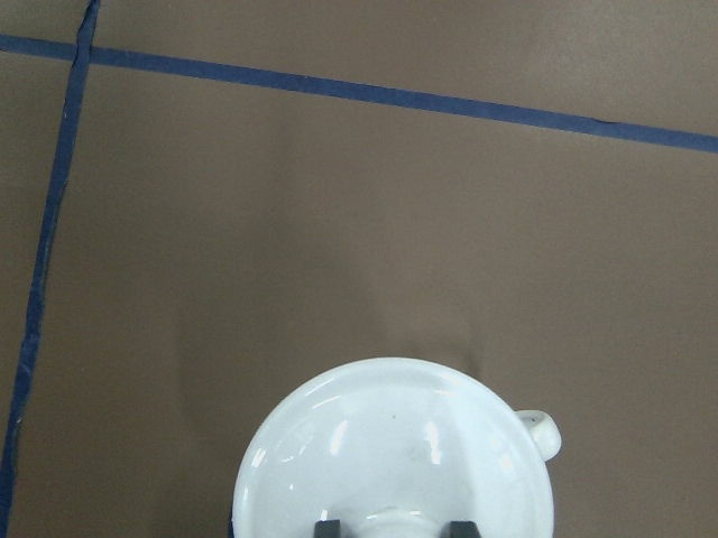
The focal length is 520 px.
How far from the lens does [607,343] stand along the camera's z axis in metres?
0.294

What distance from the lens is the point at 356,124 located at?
29.8cm

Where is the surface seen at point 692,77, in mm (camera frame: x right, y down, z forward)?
(195, -113, 303)

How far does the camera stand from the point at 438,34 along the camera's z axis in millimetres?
302

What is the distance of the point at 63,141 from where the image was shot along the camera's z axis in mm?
294

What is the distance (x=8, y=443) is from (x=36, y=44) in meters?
0.225

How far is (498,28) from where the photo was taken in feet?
0.993

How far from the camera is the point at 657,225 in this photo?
0.298 metres

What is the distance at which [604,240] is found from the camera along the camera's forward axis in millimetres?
297

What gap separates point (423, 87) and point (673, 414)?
23.4 cm

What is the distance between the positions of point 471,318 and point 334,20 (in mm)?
189

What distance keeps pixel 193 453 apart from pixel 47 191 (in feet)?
0.552

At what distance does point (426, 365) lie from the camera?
0.187 meters

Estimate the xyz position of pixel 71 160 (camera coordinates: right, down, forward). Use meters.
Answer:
(-0.163, -0.062, 0.294)

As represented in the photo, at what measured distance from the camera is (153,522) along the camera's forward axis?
0.284 metres

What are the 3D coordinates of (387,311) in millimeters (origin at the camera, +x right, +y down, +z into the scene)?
(16, 22, 293)

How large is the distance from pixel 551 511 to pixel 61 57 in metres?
0.336

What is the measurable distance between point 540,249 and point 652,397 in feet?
0.343
